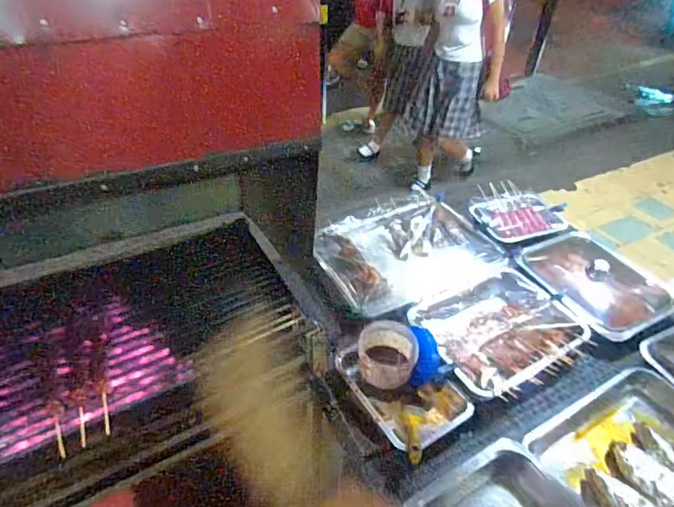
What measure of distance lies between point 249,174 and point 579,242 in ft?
3.117

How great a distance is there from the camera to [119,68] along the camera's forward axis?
2.644 feet

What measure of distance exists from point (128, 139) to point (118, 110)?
0.054 metres

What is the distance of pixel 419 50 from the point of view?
2.677 m

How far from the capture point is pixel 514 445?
2.750ft

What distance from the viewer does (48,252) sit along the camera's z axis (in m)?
0.762

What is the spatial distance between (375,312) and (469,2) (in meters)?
1.938

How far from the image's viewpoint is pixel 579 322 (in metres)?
1.052

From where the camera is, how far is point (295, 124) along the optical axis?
1063mm

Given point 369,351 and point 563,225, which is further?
point 563,225

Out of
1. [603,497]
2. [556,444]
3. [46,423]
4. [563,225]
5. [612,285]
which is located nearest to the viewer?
[46,423]

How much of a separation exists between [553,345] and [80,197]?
1004 millimetres

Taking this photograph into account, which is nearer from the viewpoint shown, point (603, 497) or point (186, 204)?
point (603, 497)

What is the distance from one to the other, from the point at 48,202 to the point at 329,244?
69.7cm

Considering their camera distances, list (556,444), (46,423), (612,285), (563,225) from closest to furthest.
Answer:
(46,423) < (556,444) < (612,285) < (563,225)

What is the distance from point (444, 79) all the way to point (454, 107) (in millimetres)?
159

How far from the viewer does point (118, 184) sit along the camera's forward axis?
85.9 cm

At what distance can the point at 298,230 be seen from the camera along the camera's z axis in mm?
1098

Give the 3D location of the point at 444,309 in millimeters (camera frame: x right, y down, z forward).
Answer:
(250, 131, 1064)

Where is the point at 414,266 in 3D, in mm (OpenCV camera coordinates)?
(212, 37, 1254)

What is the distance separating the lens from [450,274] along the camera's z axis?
1214 mm

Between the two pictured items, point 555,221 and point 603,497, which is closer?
point 603,497

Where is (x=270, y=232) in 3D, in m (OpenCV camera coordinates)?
(-0.156, -0.049, 1.075)
